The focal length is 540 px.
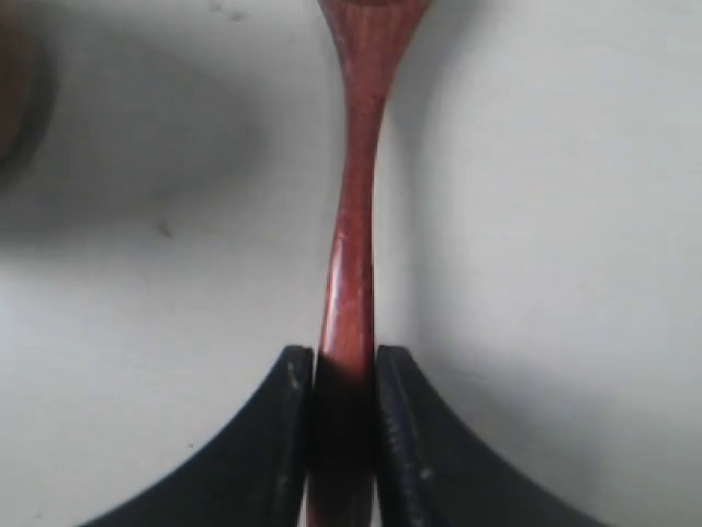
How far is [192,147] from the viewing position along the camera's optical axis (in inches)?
5.68

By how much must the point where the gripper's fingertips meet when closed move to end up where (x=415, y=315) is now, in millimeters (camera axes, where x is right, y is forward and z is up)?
(18, 23, 12)

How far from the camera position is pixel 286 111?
0.147m

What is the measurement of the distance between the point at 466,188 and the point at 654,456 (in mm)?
86

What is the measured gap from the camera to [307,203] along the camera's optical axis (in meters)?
0.145

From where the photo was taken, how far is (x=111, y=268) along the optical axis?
0.139 m

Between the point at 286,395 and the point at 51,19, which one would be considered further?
the point at 51,19

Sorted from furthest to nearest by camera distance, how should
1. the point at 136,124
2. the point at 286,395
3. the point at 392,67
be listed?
the point at 136,124 > the point at 392,67 > the point at 286,395

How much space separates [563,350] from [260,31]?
11.9cm

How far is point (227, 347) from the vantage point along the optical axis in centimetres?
13.9

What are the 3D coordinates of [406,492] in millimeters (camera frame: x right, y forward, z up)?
(8, 74, -34)

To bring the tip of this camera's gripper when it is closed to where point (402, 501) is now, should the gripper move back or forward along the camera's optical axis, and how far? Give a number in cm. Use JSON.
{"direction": "back", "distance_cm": 4.2}

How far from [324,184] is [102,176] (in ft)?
0.189

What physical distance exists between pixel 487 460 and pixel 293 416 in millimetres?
30

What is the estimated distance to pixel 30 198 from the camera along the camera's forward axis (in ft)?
0.458

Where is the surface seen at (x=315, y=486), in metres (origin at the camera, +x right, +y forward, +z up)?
(-0.006, 0.102, -0.046)

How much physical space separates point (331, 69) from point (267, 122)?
2.3 cm

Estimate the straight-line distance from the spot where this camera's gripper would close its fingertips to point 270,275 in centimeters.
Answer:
3.8

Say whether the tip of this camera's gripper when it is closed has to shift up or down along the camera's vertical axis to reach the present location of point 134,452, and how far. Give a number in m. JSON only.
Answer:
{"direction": "down", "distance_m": 0.020}

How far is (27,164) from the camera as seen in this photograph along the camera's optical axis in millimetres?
141

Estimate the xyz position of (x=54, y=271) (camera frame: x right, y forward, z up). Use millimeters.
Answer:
(-75, 138, -8)

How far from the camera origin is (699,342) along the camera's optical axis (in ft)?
0.487

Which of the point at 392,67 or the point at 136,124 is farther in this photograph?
the point at 136,124

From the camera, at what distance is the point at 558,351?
0.476ft

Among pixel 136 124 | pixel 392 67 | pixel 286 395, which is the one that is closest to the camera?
pixel 286 395

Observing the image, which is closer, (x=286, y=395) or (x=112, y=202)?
(x=286, y=395)

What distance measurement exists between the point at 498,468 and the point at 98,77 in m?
0.135
